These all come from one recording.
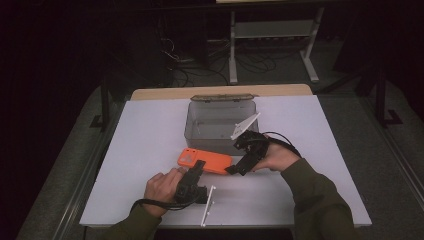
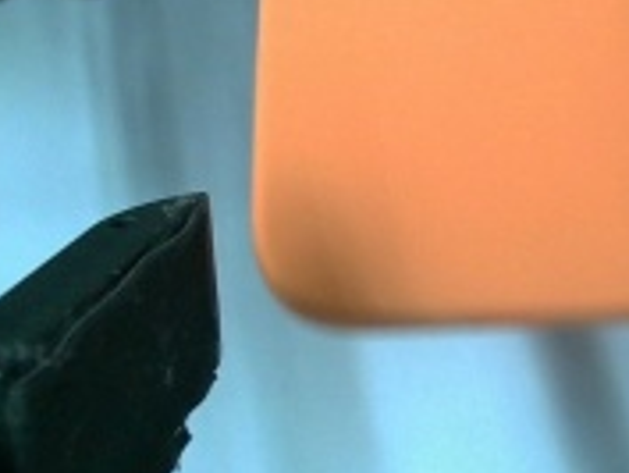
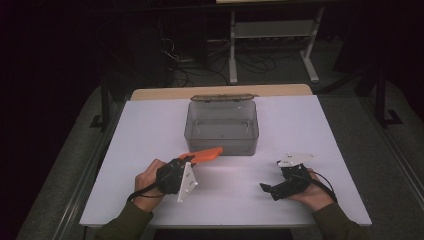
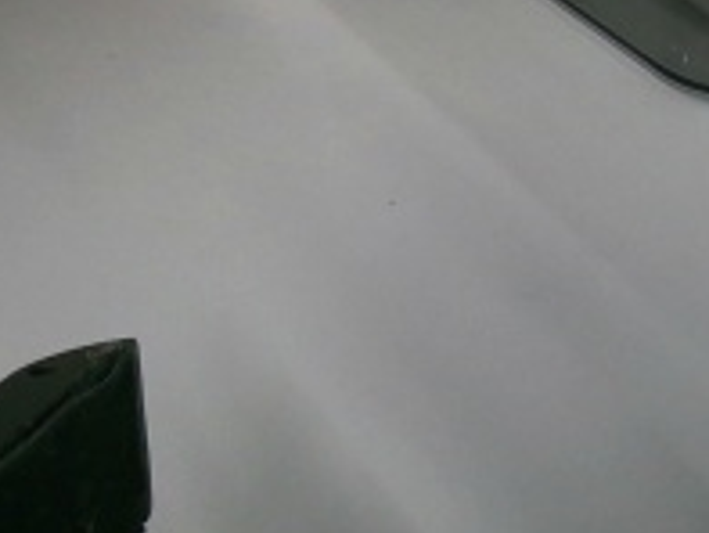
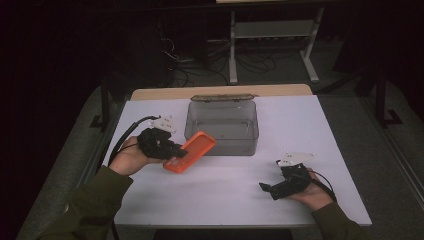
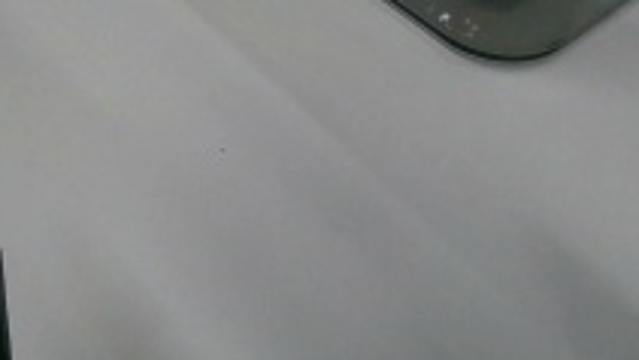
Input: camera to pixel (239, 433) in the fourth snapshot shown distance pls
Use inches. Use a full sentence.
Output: The depth at pixel (239, 433) in the fourth snapshot shown is 5.2 inches.
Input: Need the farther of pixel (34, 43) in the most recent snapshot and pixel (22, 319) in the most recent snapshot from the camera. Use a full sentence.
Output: Looking at pixel (34, 43) in the most recent snapshot and pixel (22, 319) in the most recent snapshot, the one further back is pixel (34, 43) in the most recent snapshot.
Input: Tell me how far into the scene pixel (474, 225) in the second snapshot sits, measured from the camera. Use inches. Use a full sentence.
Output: The depth at pixel (474, 225) in the second snapshot is 4.3 inches.
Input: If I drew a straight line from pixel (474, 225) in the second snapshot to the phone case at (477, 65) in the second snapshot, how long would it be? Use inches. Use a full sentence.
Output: The distance separating pixel (474, 225) in the second snapshot and the phone case at (477, 65) in the second snapshot is roughly 1.0 inches.
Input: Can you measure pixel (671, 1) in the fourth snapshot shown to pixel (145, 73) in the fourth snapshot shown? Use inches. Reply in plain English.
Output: Straight-line distance, pixel (671, 1) in the fourth snapshot shown to pixel (145, 73) in the fourth snapshot shown: 4.7 inches.
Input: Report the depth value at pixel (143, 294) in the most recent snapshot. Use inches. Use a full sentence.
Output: The z-distance from the camera to pixel (143, 294) in the most recent snapshot is 5.2 inches.
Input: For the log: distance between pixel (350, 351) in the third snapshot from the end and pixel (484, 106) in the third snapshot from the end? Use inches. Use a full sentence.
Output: Measured point to point, pixel (350, 351) in the third snapshot from the end and pixel (484, 106) in the third snapshot from the end are 2.4 inches apart.
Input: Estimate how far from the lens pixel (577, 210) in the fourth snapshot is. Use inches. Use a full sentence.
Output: The distance from the camera to pixel (577, 210) in the fourth snapshot is 5.7 inches.
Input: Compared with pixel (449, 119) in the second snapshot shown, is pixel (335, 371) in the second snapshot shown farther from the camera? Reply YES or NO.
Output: YES
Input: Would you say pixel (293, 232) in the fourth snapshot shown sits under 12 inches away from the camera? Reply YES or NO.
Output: YES
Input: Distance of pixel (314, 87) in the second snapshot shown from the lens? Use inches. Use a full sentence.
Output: The estimated depth of pixel (314, 87) in the second snapshot shown from the camera is 4.7 inches.
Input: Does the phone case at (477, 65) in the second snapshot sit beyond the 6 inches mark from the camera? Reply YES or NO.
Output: NO
